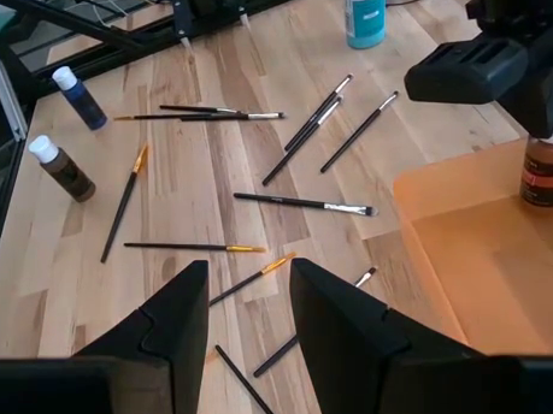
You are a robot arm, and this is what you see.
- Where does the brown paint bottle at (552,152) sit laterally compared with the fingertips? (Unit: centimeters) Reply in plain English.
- Laterally, the brown paint bottle at (552,152) lies away from the gripper tips by 23.0 cm right.
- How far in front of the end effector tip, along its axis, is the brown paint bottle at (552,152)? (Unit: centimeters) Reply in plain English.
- The axial distance from the jaws to the brown paint bottle at (552,152) is 18.2 cm.
